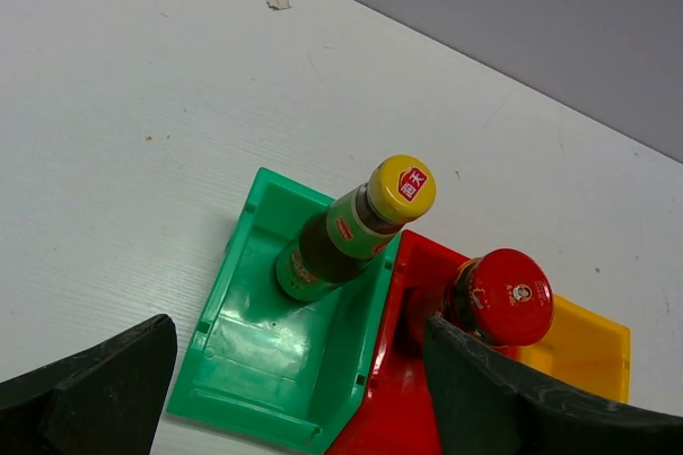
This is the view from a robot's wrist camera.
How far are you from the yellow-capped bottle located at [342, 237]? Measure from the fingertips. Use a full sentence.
The gap between the jaw tips and the yellow-capped bottle located at [342, 237] is about 118 millimeters.

